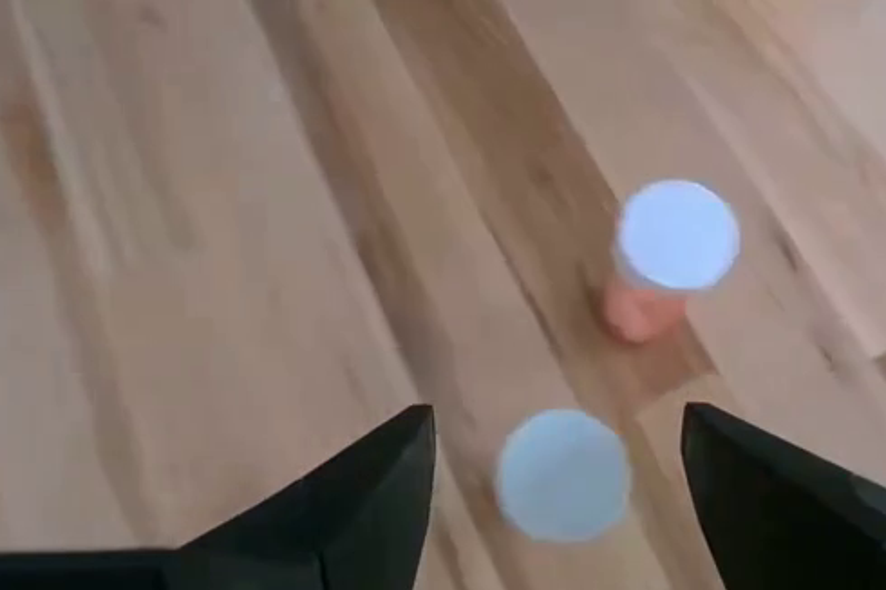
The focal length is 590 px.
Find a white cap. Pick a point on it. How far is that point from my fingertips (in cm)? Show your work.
Where the fingertips would meet: pixel (571, 425), depth: about 10.9 cm
White cap: pixel (565, 471), depth: about 11.5 cm
Ahead = object depth - fingertip depth = 11.5 - 10.9 = 0.6 cm
Right of the fingertips: about -0.1 cm
Down from the fingertips: about 1.0 cm
Straight-line distance = sqrt(ahead^2 + right^2 + down^2) = sqrt(0.6^2 + (-0.1)^2 + 1.0^2) = 1.2 cm
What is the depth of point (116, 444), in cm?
18.3
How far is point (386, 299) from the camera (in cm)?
19.1
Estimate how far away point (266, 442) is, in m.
0.181
